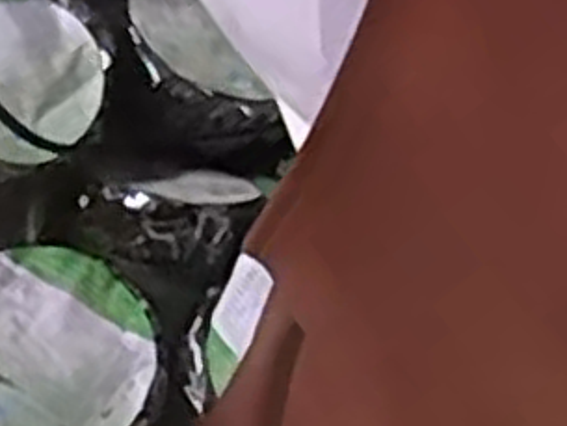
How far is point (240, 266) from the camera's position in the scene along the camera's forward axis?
2.784 ft

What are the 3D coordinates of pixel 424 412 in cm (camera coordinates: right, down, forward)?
(3.2, 4.5, 28.4)

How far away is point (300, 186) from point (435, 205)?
41mm

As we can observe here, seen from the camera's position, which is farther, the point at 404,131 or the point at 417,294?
the point at 417,294

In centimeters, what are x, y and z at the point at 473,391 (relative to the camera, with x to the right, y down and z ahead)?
(4.0, 3.8, 26.6)

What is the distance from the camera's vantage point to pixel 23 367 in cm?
82.2

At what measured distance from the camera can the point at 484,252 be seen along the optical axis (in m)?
0.234

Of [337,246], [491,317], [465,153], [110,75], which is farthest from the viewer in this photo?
[110,75]

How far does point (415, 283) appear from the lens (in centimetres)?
25.7

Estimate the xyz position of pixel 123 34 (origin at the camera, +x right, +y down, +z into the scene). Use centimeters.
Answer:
(-11.9, -13.3, 92.3)

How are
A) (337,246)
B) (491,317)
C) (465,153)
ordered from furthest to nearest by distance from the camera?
(337,246) > (491,317) > (465,153)

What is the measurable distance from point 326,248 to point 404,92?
0.057m

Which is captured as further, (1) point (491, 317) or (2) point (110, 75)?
(2) point (110, 75)

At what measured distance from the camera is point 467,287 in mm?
245

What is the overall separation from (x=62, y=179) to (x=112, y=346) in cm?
12.4

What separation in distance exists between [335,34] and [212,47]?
0.708m

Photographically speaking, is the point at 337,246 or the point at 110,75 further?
the point at 110,75

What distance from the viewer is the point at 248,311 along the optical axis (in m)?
0.841

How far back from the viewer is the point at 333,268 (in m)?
0.277

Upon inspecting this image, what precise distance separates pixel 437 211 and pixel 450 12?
45 mm

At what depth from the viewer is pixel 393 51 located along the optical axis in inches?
8.85

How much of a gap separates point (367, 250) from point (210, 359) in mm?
596

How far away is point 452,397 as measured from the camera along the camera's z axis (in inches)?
10.74
